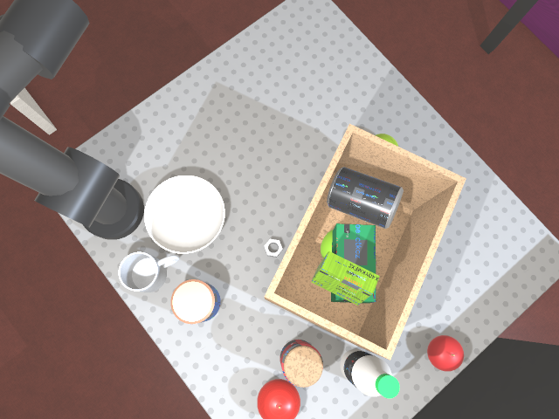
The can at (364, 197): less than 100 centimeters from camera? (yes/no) yes
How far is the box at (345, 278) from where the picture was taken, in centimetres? ~65.2 centimeters
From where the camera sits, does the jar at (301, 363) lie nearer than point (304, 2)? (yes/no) yes
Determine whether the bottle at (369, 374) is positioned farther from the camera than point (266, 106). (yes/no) no
